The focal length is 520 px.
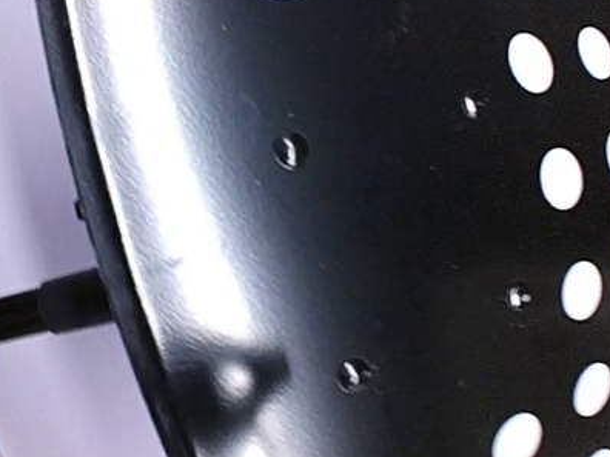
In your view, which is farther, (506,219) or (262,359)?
(506,219)

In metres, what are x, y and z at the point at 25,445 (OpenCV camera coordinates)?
(-0.373, 0.294, 0.592)

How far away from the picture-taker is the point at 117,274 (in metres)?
0.115

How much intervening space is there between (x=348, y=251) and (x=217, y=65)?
0.192 feet

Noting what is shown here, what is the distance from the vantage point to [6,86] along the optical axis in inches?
20.84

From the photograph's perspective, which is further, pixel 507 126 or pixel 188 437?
pixel 507 126

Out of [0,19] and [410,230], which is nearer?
[410,230]

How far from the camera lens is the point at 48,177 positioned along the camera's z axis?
0.548 meters

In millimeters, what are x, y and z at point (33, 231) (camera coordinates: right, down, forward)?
(-317, 4, 555)

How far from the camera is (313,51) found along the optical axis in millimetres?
134

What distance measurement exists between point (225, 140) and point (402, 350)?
7.5 centimetres

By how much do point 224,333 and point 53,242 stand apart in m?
0.512

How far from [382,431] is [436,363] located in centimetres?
2.5

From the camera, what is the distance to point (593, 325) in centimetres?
17.5

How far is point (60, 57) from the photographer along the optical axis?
10.9 cm

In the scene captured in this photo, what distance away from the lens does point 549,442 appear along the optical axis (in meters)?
0.167

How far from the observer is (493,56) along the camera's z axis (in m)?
0.158
